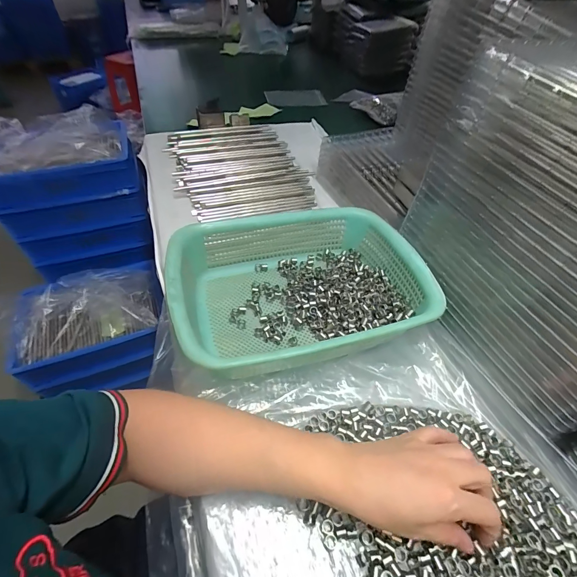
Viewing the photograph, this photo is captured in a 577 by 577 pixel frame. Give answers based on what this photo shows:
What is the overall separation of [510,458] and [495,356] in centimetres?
9.9

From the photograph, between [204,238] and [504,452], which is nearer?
[504,452]

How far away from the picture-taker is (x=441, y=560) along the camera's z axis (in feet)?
0.864

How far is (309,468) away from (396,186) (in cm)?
41.1

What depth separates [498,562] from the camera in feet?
0.850

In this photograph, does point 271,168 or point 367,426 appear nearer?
point 367,426

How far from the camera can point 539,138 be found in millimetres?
259

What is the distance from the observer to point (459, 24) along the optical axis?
0.470 metres

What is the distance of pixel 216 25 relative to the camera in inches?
51.26

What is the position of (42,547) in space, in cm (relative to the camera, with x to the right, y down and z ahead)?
(-14.5, 15.2, 19.5)

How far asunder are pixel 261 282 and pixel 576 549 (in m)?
0.402

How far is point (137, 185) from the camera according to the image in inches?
40.02

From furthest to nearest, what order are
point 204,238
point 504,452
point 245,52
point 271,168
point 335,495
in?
1. point 245,52
2. point 271,168
3. point 204,238
4. point 504,452
5. point 335,495

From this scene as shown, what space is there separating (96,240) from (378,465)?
1.135m

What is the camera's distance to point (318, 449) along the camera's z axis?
0.874ft

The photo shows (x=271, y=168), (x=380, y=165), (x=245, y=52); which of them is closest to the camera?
(x=380, y=165)

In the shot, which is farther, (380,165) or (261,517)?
(380,165)

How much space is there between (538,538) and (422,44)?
67.8 centimetres

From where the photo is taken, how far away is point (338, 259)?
493mm

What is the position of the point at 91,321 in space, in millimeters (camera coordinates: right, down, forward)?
(-560, 94, 938)

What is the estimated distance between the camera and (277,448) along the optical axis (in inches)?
10.57

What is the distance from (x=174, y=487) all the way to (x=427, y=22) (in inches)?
28.63

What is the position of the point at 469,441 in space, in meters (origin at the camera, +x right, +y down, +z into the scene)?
(0.183, 0.154, 0.328)
